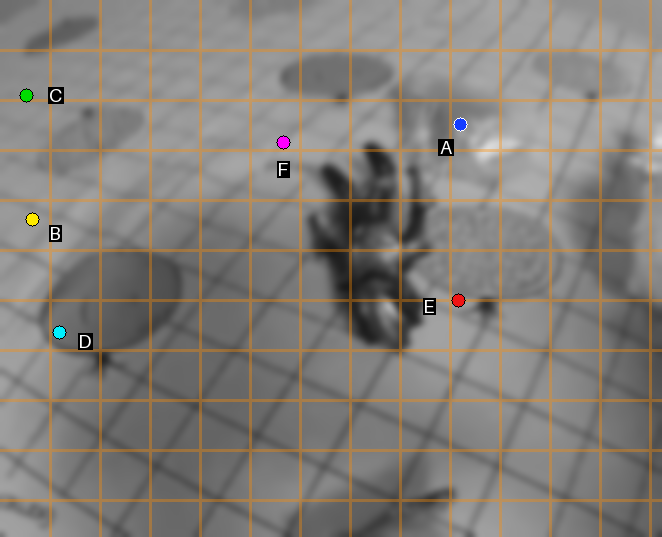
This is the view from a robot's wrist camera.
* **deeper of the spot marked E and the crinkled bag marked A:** crinkled bag marked A
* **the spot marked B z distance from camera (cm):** 31
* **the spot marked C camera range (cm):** 42
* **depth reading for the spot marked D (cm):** 26
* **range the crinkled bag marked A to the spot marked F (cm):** 10
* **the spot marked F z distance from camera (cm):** 34
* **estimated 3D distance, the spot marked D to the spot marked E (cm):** 18
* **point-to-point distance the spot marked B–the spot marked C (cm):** 18
